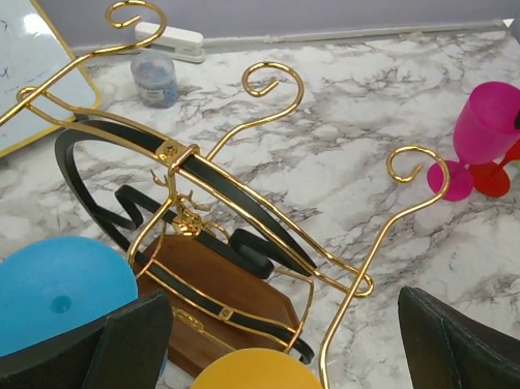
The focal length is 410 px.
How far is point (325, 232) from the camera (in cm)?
56.4
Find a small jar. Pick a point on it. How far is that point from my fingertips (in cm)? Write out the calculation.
Where the fingertips would meet: pixel (284, 297), depth ~ 14.9 cm
Small jar: pixel (151, 67), depth ~ 57.2 cm
Ahead = object depth - fingertip depth = 57.2 - 14.9 = 42.3 cm
Right of the fingertips ~ -20.9 cm
Down from the fingertips ~ -27.3 cm
Distance = sqrt(ahead**2 + right**2 + down**2) = sqrt(42.3**2 + (-20.9)**2 + (-27.3)**2) = 54.5 cm
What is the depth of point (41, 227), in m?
0.49
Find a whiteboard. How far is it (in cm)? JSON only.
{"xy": [18, 49], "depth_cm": 50.3}
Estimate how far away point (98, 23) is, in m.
0.61
